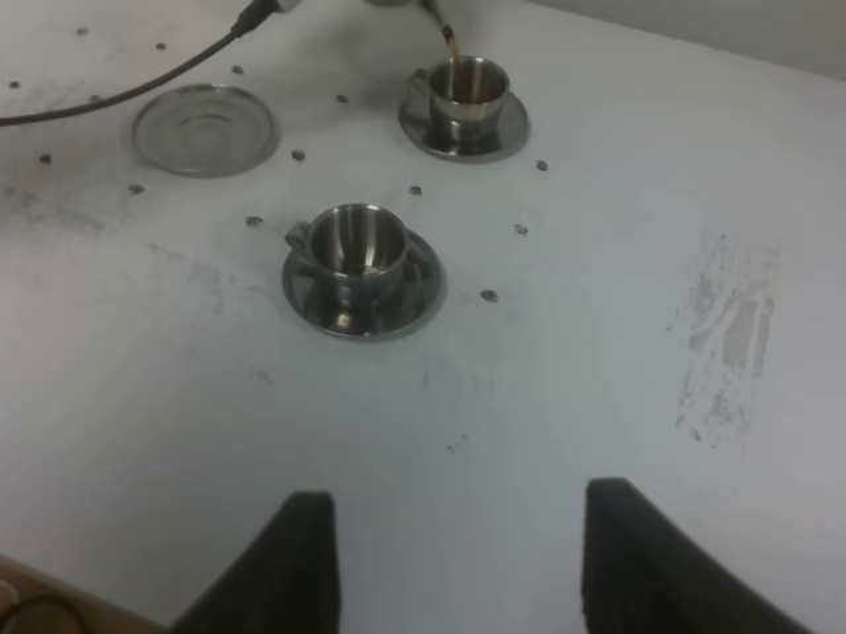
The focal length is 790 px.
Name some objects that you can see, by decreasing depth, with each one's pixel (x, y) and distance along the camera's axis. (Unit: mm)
- metal saucer: [513, 124]; 583 mm
- metal cup: [467, 97]; 573 mm
- metal saucer: [205, 131]; 563 mm
- metal saucer: [422, 291]; 474 mm
- metal cup: [358, 251]; 468 mm

